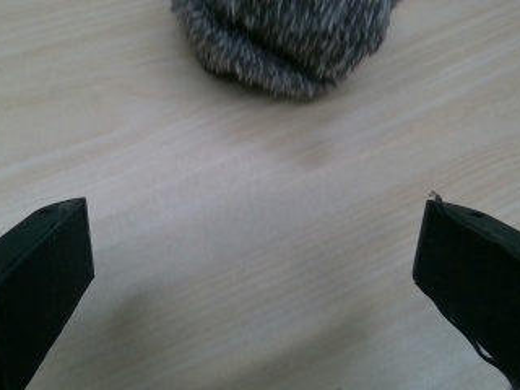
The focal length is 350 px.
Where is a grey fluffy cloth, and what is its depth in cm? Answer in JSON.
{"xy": [288, 44], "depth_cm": 12.9}
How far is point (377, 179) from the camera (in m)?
0.13
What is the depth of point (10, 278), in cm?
6.2
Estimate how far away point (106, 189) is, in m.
0.13
